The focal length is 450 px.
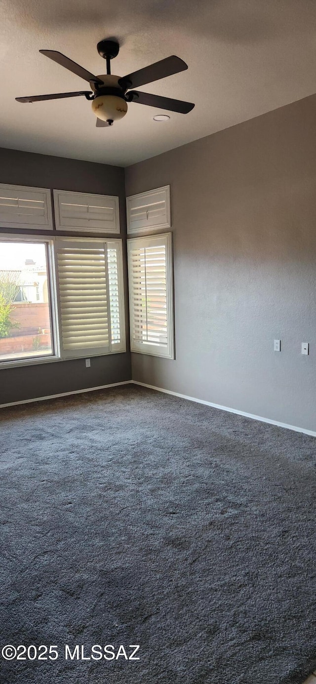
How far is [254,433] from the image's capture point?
4004 millimetres

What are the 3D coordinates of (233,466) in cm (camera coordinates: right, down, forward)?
(56, 93, 333)

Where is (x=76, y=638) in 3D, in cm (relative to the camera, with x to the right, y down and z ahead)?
(-32, 117, 176)

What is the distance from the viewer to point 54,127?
4188 millimetres

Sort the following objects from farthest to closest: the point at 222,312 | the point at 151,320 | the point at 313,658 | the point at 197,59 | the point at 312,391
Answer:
1. the point at 151,320
2. the point at 222,312
3. the point at 312,391
4. the point at 197,59
5. the point at 313,658

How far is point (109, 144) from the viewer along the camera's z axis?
15.7 ft

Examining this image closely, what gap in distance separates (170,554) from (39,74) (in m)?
3.21

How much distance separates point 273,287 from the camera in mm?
4078

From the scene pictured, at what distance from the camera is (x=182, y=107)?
280cm

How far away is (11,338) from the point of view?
5.14 m

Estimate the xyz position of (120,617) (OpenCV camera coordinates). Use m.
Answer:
(-0.16, 1.15, 1.87)

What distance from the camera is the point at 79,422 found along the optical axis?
4.48 metres

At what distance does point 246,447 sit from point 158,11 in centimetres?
305

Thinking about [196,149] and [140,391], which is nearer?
[196,149]

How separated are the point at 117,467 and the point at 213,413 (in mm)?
1572

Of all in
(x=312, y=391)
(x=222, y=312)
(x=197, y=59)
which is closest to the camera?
(x=197, y=59)

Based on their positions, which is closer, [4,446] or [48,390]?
[4,446]

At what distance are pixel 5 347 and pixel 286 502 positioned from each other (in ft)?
11.6

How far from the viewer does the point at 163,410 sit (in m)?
4.82

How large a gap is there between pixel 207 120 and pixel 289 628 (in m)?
3.94

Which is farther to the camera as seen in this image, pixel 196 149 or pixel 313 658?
pixel 196 149

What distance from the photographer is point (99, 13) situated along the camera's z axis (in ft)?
8.15

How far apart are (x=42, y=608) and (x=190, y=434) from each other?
90.2 inches
